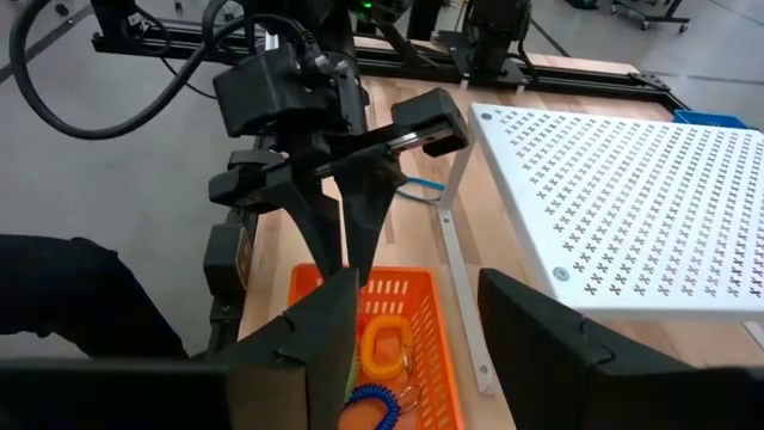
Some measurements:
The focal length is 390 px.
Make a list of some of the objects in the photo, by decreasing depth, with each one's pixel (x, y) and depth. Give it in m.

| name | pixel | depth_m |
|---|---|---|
| blue plastic basket | [681, 116] | 0.609 |
| orange plastic basket | [410, 293] | 0.322 |
| blue coiled wristband | [370, 391] | 0.287 |
| white perforated metal shelf | [612, 216] | 0.273 |

